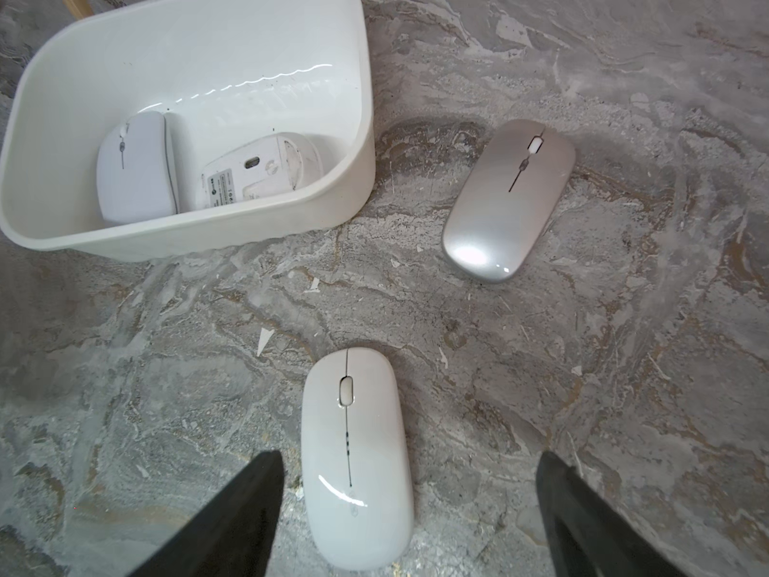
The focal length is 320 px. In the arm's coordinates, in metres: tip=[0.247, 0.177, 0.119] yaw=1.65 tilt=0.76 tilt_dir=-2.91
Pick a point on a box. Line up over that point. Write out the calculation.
Box: pixel (192, 234)
Spot straight below the gripper: (437, 425)
Gap right in the image ≈ -0.149 m
Gap up in the image ≈ 0.106 m
Image right, in the arm's axes = (cos(yaw), sin(yaw)) = (cos(1.65), sin(1.65)) = (-0.079, 0.997)
Image up, in the arm's axes = (-sin(yaw), cos(yaw)) = (-0.997, -0.079)
Move = gap right * image right + gap up * image up = -0.149 * (-0.079, 0.997) + 0.106 * (-0.997, -0.079) = (-0.094, -0.157) m
Goal = tip + move = (0.247, 0.177) + (-0.094, -0.157) = (0.153, 0.020) m
Distance to move = sqrt((-0.094)^2 + (-0.157)^2) = 0.183 m
Lined up before moving (within 0.02 m)? 0.183 >= 0.02, so no
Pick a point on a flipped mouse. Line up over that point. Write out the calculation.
Flipped mouse: pixel (261, 169)
Spot straight below the gripper: (437, 425)
Gap right in the image ≈ -0.113 m
Gap up in the image ≈ 0.152 m
Image right, in the arm's axes = (cos(yaw), sin(yaw)) = (cos(1.65), sin(1.65)) = (-0.079, 0.997)
Image up, in the arm's axes = (-sin(yaw), cos(yaw)) = (-0.997, -0.079)
Move = gap right * image right + gap up * image up = -0.113 * (-0.079, 0.997) + 0.152 * (-0.997, -0.079) = (-0.143, -0.125) m
Goal = tip + move = (0.247, 0.177) + (-0.143, -0.125) = (0.104, 0.052) m
Distance to move = sqrt((-0.143)^2 + (-0.125)^2) = 0.190 m
Lined up before moving (within 0.02 m)? 0.190 >= 0.02, so no
